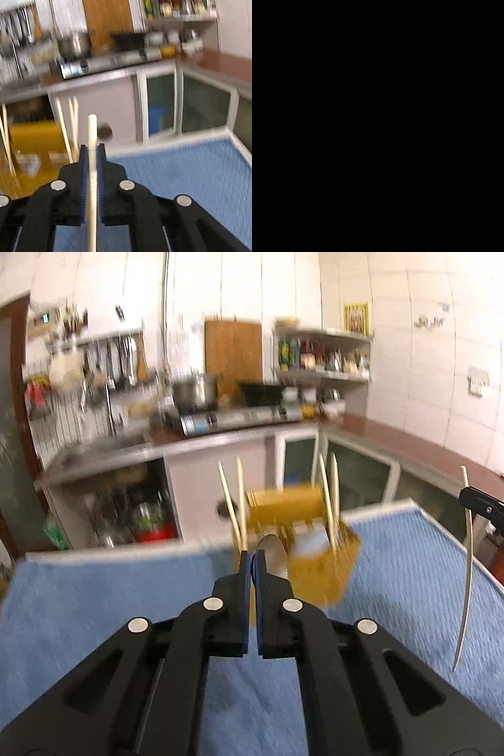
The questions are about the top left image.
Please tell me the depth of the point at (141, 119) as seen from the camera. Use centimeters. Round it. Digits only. 137
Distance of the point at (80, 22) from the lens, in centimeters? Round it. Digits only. 138
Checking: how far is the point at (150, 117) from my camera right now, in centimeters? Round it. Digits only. 139
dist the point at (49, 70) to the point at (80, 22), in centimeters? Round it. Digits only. 51
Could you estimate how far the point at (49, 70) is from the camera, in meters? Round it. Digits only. 1.39
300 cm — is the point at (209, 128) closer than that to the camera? yes
